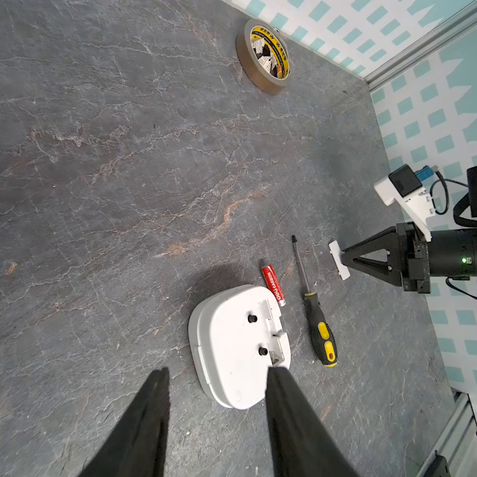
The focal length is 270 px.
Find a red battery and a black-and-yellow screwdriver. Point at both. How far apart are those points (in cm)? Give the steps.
Red battery: at (268, 271), depth ≈ 31.3 cm
Black-and-yellow screwdriver: at (321, 336), depth ≈ 32.9 cm
Difference in the image plane ≈ 10.3 cm
Depth difference = 32.9 − 31.3 = 1.6 cm
Total distance = √(difference in the image plane² + depth difference²) = √(10.3² + 1.6²) = 10.4 cm
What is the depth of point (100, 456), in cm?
6.1
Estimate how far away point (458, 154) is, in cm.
58.9
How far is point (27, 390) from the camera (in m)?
0.178
